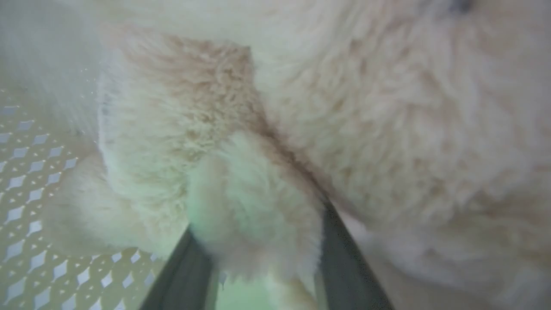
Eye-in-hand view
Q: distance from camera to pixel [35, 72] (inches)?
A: Its depth is about 5.3 in.
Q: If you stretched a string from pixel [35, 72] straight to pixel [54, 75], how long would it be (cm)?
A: Straight line: 1.0 cm.
